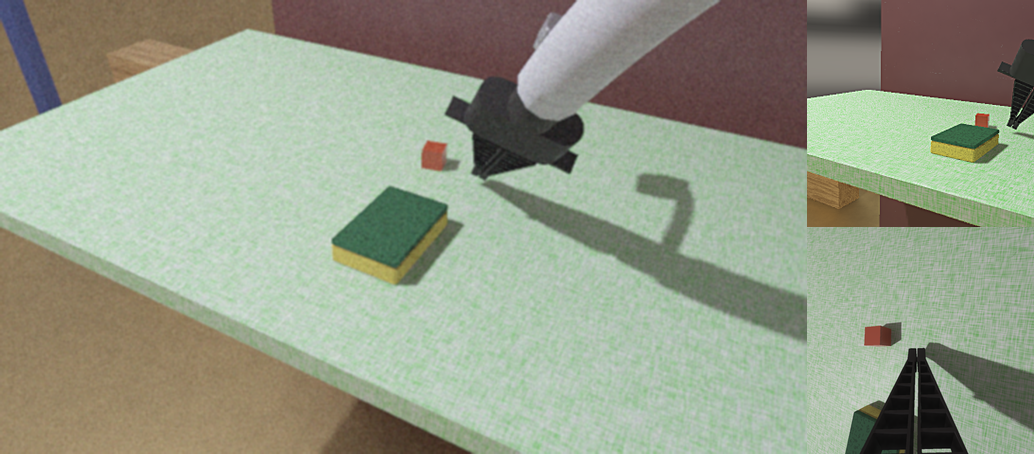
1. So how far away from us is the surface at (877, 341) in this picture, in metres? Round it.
0.16 m
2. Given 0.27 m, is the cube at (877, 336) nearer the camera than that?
Yes
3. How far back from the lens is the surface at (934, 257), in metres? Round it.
0.17 m
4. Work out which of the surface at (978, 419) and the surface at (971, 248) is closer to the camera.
The surface at (978, 419)
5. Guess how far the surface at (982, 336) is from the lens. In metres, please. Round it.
0.14 m
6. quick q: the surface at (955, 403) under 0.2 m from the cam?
Yes
